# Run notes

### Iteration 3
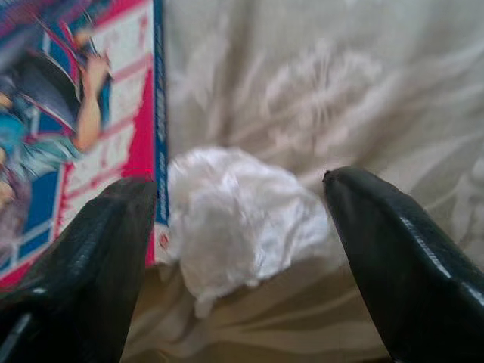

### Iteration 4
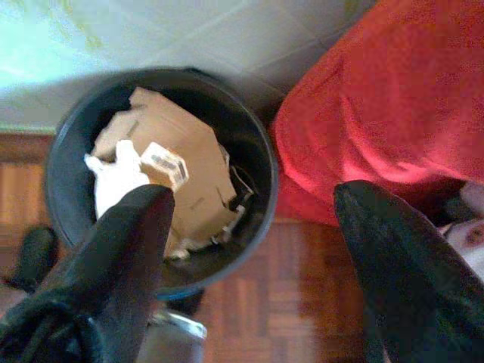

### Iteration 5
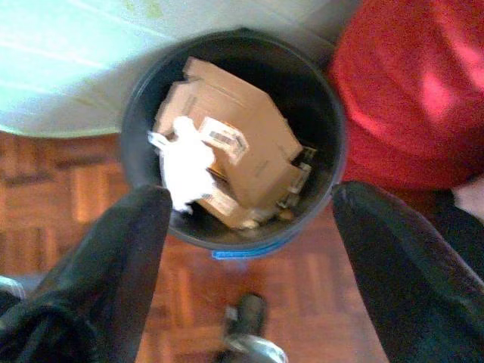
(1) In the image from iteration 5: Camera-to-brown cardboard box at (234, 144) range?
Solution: 49.4 cm.
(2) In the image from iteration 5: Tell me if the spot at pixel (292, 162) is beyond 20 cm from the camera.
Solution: Yes.
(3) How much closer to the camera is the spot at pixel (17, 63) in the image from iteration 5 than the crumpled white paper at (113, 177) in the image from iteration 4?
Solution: 9.6 cm.
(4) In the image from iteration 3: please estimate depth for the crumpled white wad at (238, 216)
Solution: 12.1 cm.
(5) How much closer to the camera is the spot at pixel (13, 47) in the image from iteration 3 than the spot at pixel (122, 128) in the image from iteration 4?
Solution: 27.0 cm.
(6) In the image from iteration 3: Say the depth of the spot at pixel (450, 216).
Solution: 11.7 cm.
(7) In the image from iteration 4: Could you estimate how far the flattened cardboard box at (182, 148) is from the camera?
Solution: 48.1 cm.
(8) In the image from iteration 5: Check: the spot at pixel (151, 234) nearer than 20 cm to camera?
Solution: Yes.
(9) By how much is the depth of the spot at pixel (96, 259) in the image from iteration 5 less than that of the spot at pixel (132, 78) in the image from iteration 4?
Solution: 33.9 cm.
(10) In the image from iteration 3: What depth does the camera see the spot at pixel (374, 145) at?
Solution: 12.7 cm.
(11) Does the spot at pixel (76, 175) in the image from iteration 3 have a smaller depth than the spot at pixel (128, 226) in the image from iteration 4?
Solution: No.
